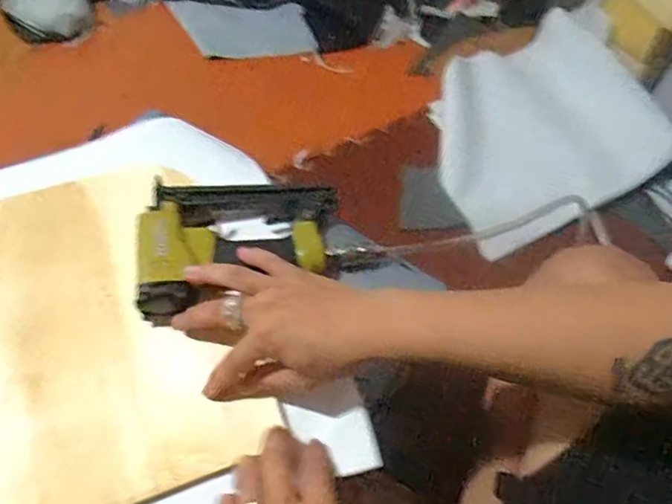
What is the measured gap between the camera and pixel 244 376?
46.1 centimetres

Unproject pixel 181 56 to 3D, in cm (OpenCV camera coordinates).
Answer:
(-28.1, -35.5, 104.6)

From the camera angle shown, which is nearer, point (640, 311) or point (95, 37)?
point (640, 311)

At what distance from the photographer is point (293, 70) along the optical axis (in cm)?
105.5

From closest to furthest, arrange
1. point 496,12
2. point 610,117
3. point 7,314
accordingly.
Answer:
point 7,314
point 610,117
point 496,12

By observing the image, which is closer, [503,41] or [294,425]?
[294,425]

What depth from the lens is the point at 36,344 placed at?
494 mm

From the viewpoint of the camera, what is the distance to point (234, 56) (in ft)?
3.445

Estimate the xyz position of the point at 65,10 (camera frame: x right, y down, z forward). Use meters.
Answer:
(-0.517, -0.463, 1.103)

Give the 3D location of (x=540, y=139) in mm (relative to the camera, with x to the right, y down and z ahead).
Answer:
(365, -201, 1029)

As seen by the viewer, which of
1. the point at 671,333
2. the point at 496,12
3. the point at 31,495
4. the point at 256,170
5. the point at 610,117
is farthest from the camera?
the point at 496,12

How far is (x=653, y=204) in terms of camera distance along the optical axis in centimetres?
94.2

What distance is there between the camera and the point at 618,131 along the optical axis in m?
1.010

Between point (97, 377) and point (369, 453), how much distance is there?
0.779 feet

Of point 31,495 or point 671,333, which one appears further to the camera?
point 31,495

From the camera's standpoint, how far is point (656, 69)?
101.4 centimetres

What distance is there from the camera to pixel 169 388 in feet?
1.605

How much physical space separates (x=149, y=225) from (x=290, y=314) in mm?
166

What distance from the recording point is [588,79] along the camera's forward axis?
103.0 centimetres

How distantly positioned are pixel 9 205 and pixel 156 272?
0.196 m

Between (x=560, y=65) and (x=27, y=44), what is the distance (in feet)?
3.158

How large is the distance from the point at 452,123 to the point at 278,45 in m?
0.349

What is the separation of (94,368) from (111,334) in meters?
0.031
